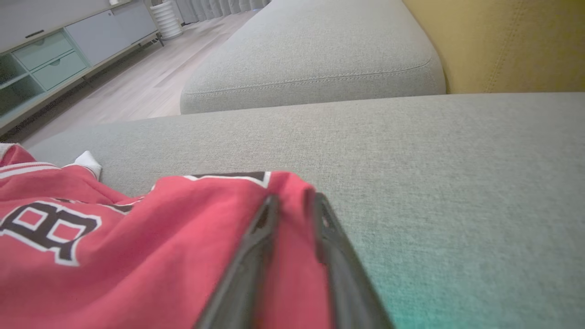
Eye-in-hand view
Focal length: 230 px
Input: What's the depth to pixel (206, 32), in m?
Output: 2.620 m
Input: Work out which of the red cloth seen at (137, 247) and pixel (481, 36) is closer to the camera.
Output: the red cloth seen at (137, 247)
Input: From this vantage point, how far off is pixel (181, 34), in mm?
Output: 2879 mm
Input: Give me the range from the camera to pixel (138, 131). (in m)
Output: 0.314 m
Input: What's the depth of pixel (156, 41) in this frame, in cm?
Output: 276.8 cm
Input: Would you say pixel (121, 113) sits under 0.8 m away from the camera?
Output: no
